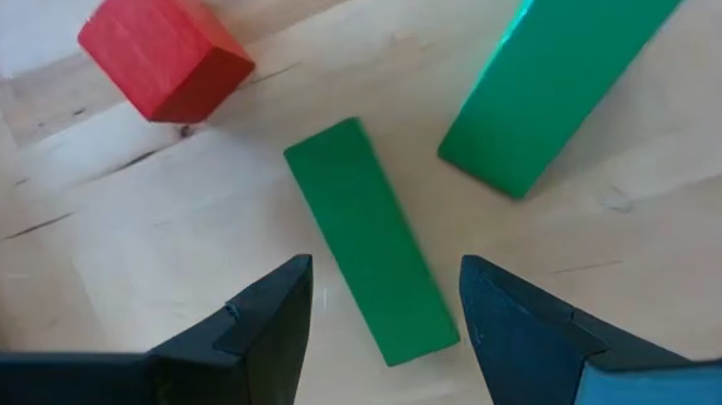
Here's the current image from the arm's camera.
Q: The surface at [242, 244] or the green wedge located at [558, 77]: which one is farther away from the camera? Tell me briefly.
A: My answer is the surface at [242, 244].
Q: Could you estimate how far the red cube located at [165, 44] is from the camera? (Unit: meters) No need to be exact. Tell me briefly.
A: Roughly 0.10 m from the viewpoint.
Q: Taking depth into account, what's the distance between the surface at [527, 184] and the flat green bar located at [372, 238]? (Unit: meters) No need to be exact. Tell me briefly.
A: I get 0.05 m.
Q: Is the flat green bar located at [372, 238] in excess of 0.2 m from the lens?
A: no
Q: Between the surface at [429, 181] and the surface at [19, 306], which is nearer the lens? Tell me briefly.
A: Going with the surface at [429, 181].
Q: Given the surface at [527, 184] and the surface at [25, 136], return the one closer to the camera. Tell me briefly.
A: I'd say the surface at [527, 184].
Q: Where along the depth axis is the surface at [130, 144], counting from the camera? (Unit: meters) No need to be exact. Tell me briefly.
A: Around 0.14 m.
